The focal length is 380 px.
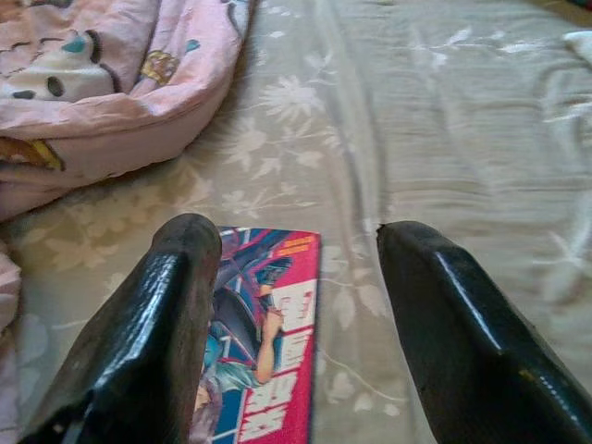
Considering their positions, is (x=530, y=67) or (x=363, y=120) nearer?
(x=363, y=120)

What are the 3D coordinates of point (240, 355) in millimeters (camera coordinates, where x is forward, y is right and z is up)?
(303, -41, -112)

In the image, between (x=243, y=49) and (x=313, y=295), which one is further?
(x=243, y=49)

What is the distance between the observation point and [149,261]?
0.071m

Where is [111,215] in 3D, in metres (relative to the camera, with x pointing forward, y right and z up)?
(0.391, -0.189, 0.003)

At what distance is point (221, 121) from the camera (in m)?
0.475

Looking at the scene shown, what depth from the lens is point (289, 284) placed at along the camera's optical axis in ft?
1.120

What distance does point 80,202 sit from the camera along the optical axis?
39.8 centimetres

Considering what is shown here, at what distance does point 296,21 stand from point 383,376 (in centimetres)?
56.0

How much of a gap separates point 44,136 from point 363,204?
1.025 ft

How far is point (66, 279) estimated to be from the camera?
350 millimetres

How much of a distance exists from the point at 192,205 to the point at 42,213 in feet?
0.510

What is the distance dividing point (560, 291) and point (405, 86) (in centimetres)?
32.7

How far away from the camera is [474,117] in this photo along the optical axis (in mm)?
488

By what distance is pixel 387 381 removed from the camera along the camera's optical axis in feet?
0.951

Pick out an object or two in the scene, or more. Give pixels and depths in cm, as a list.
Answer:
- comic book [268,351]: 30.5 cm

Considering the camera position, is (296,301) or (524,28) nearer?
(296,301)

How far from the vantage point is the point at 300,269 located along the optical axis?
0.350 metres
